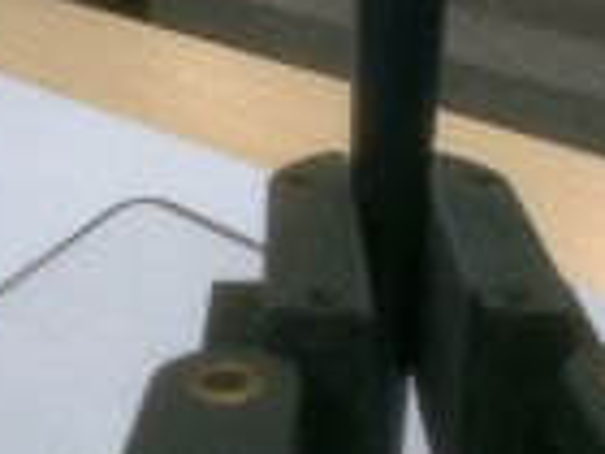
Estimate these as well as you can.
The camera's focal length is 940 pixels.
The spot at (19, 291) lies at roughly 14.5 cm from the camera.
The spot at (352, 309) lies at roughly 7.5 cm from the camera.
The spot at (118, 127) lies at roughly 36.2 cm from the camera.
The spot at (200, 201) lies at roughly 32.4 cm from the camera.
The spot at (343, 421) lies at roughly 7.9 cm from the camera.
